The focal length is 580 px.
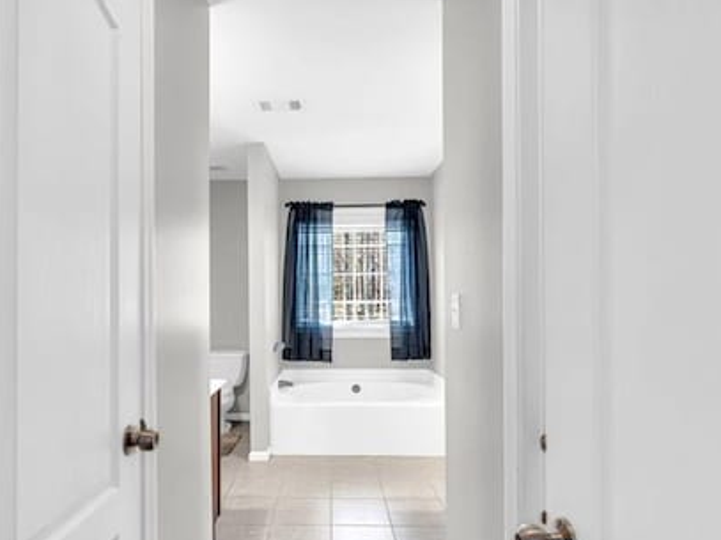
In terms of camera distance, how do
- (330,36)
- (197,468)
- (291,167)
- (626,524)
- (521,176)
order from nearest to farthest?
(626,524) < (521,176) < (197,468) < (330,36) < (291,167)

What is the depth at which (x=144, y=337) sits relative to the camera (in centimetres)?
139

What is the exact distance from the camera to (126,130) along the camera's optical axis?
130 cm

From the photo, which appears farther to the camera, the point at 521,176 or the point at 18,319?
the point at 521,176

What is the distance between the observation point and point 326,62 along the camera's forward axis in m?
3.03

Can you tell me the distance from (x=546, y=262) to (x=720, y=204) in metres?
0.37

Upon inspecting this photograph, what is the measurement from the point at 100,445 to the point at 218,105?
9.40 feet

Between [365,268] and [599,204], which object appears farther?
[365,268]

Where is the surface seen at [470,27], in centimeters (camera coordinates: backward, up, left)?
(-192, 77, -34)

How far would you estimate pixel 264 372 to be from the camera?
4.45 metres

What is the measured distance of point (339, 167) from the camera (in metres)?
5.33

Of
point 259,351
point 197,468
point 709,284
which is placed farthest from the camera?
point 259,351

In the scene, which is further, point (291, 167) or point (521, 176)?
point (291, 167)

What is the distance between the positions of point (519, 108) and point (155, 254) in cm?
99

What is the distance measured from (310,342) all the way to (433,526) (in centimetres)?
275

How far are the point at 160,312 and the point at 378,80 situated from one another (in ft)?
7.15

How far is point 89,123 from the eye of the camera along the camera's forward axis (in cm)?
110

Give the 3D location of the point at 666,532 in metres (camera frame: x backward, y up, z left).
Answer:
(-0.58, -0.26, -0.30)

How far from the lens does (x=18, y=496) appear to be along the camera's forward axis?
79 cm

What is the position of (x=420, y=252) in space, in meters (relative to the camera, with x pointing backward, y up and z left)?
(-5.76, 0.17, -0.57)

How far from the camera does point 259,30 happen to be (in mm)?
2660

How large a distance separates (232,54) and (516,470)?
237cm

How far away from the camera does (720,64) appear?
54 cm
